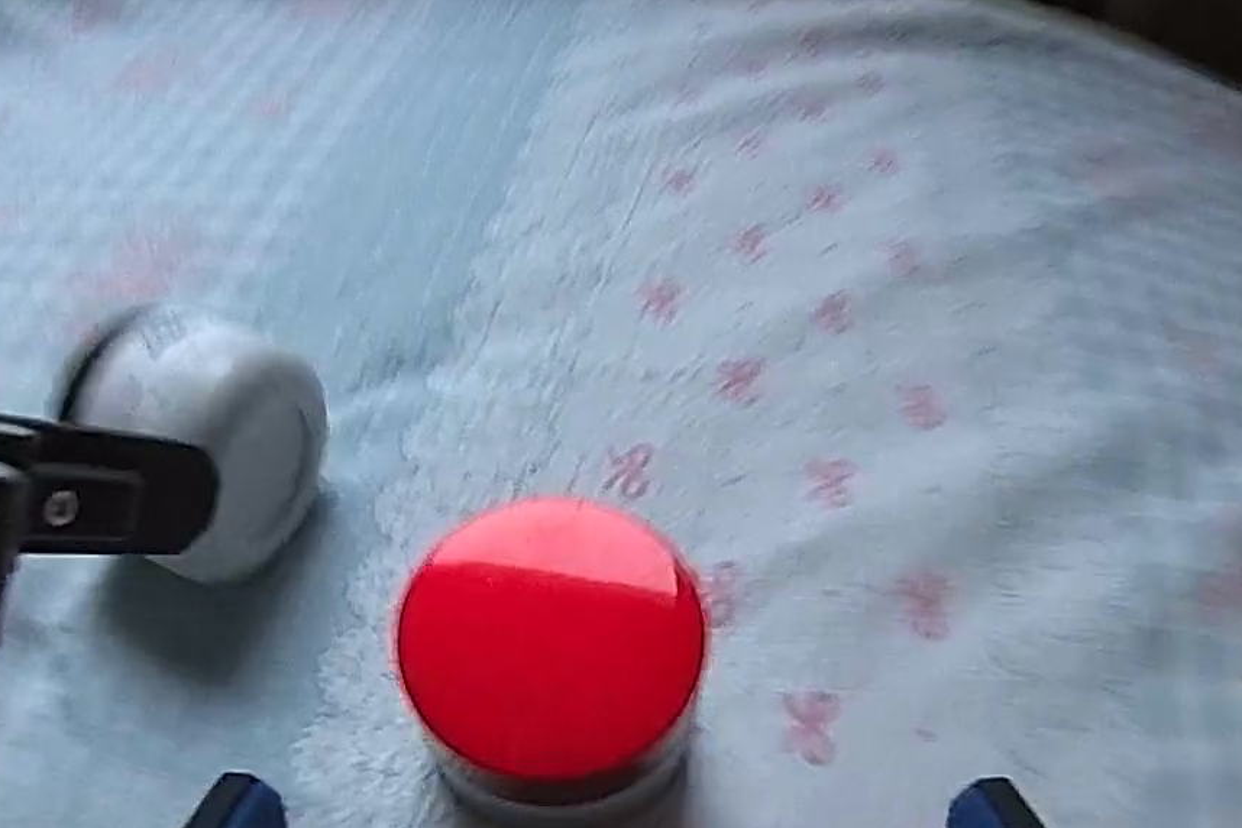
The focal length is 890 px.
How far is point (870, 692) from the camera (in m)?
0.178
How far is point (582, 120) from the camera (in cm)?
29.0
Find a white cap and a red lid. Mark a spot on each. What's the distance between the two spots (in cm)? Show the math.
White cap: pixel (210, 385), depth ≈ 16.3 cm
Red lid: pixel (547, 627), depth ≈ 14.8 cm
Gap across the image ≈ 8.3 cm
Depth gap = 16.3 - 14.8 = 1.5 cm
Straight-line distance = √(gap across the image² + depth gap²) = √(8.3² + 1.5²) = 8.4 cm
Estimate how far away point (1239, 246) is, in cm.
27.6
